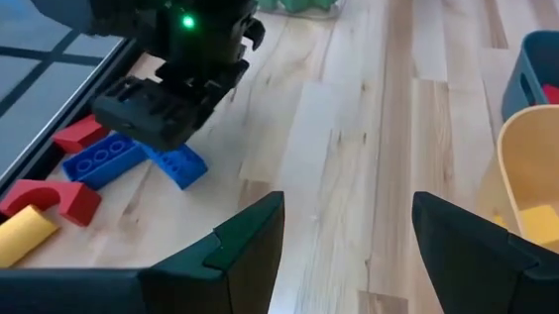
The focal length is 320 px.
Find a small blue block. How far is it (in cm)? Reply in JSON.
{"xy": [115, 154], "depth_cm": 31.1}
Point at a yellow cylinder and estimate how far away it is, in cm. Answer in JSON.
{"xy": [27, 228], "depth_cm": 25.9}
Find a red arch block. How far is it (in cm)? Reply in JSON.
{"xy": [43, 193], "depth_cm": 28.1}
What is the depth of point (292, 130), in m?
0.35
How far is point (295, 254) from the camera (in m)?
0.27
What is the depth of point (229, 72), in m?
0.27
